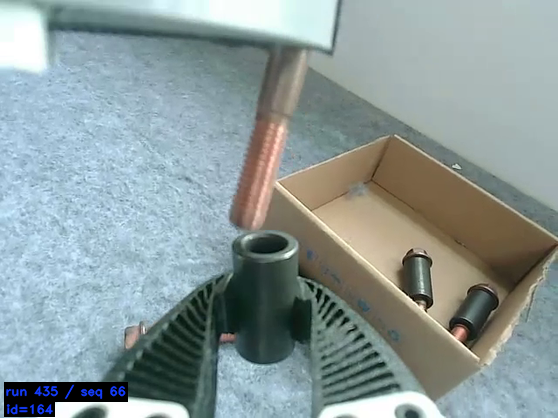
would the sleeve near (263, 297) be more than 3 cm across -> Nope
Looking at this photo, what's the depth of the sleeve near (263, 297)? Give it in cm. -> 10.1 cm
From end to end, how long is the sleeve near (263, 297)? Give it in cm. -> 3.8 cm
